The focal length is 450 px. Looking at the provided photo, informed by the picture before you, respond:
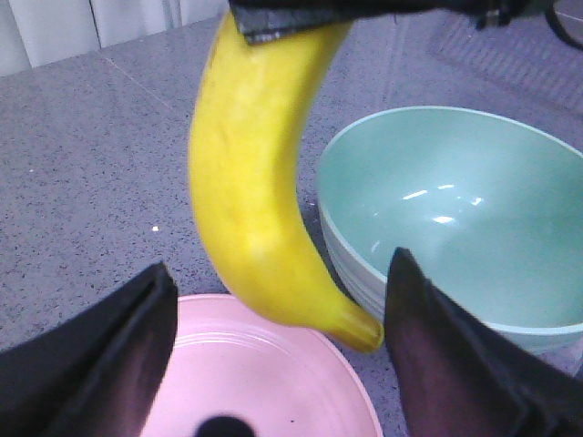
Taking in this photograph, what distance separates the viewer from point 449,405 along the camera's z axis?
0.281 ft

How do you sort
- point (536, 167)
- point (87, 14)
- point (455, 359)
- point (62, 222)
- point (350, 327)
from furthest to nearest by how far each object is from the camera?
point (87, 14) → point (62, 222) → point (536, 167) → point (350, 327) → point (455, 359)

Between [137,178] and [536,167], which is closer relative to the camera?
[536,167]

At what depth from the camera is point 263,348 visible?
28.6cm

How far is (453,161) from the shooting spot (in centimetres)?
36.4

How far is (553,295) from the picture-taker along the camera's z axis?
0.29 m

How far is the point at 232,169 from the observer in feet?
0.50

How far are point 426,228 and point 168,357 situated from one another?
291 mm

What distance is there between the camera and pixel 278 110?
0.15 meters

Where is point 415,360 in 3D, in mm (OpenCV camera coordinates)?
(27, 36, 100)

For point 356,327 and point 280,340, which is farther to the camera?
point 280,340

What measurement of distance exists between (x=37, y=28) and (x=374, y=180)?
1.487 ft

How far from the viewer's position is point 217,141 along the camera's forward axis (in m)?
0.15

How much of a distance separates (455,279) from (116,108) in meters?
0.39

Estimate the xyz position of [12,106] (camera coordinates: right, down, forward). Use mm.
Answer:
(-308, -102, 496)

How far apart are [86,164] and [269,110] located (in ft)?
1.11

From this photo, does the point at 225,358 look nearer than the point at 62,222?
Yes

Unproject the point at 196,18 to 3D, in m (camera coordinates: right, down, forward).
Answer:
(-0.146, -0.274, 0.686)

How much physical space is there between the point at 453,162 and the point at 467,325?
11.85 inches

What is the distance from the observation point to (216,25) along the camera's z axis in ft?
2.23

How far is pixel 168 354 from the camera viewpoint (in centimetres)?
11.0

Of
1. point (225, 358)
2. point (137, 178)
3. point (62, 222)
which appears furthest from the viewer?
point (137, 178)

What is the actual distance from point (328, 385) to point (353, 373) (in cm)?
1.8
